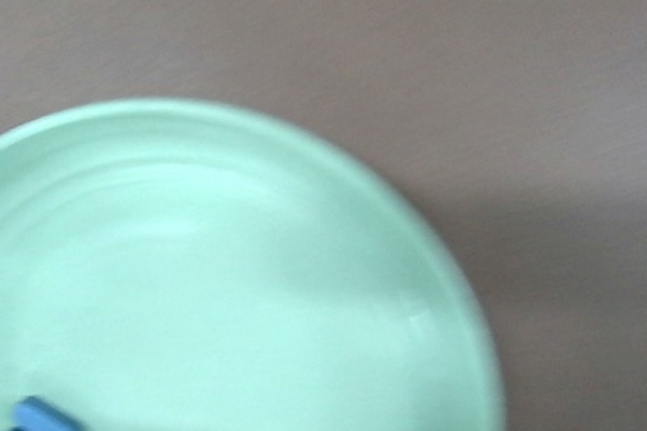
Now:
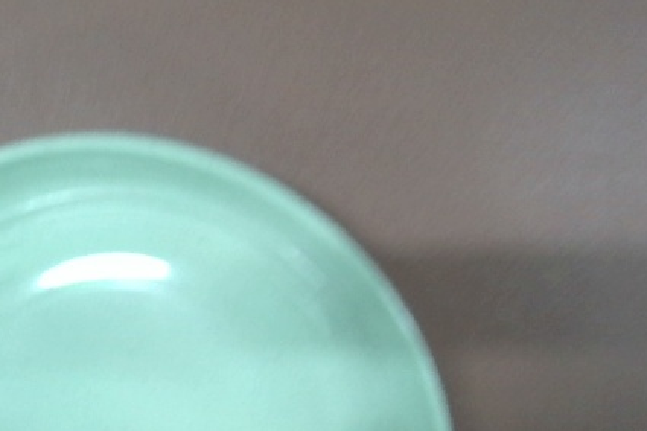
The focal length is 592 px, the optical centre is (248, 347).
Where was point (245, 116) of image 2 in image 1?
[325, 88]
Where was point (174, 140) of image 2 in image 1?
[251, 106]
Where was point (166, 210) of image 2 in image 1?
[239, 177]
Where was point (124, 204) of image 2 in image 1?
[198, 167]
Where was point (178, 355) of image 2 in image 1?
[235, 317]
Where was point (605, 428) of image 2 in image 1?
[634, 424]
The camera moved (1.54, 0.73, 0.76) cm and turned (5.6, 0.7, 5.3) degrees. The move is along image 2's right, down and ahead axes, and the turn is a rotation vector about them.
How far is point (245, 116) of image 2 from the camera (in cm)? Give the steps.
In image 1: (325, 88)
Lens distortion: small
Without the rotation = (325, 88) rotated by (-5.6, -0.7, -5.3) degrees = (294, 149)
Shift in x = 294 - 245 = 49 px
Pixels from centre = 294 - 248 = 46 px
Depth = (focal length * move right - pixels from centre * move ahead) / shift = (592 * 1.54 - 46 * 0.76) / 49 = (911.68 - 34.96) / 49 = 876.72 / 49 = 17.9 cm
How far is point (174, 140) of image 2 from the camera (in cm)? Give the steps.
In image 1: (251, 106)
Lens distortion: small
Without the rotation = (251, 106) rotated by (-5.6, -0.7, -5.3) degrees = (225, 172)
Shift in x = 225 - 174 = 51 px
Pixels from centre = 225 - 248 = -23 px
Depth = (focal length * move right - pixels from centre * move ahead) / shift = (592 * 1.54 - (-23) * 0.76) / 51 = (911.68 - (-17.48)) / 51 = 929.16 / 51 = 18.2 cm
